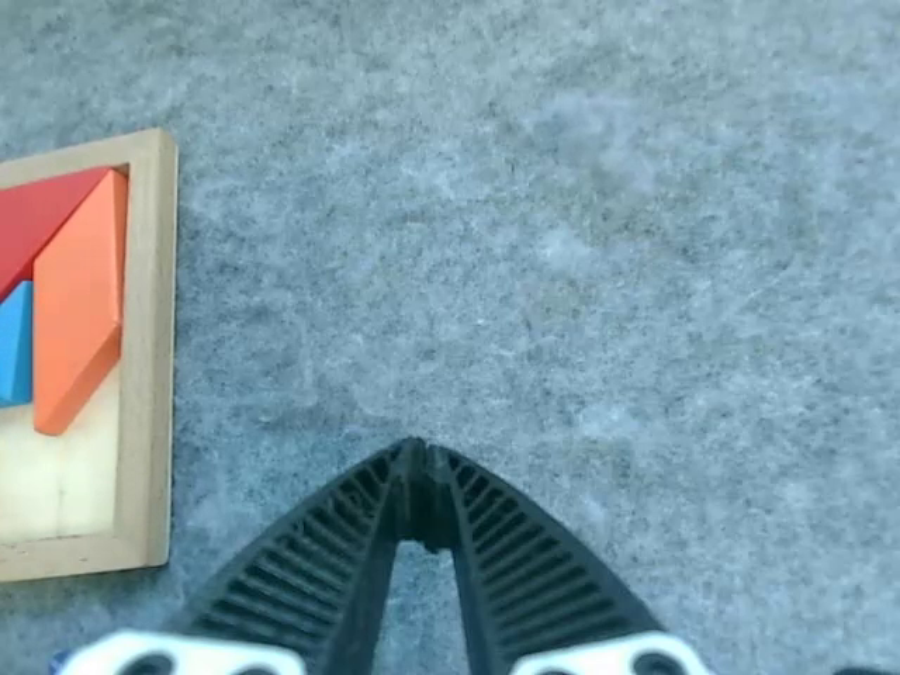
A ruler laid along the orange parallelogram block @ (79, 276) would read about 0.060 metres.
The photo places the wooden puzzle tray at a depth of 0.166 metres.
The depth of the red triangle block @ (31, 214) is 0.178 metres.
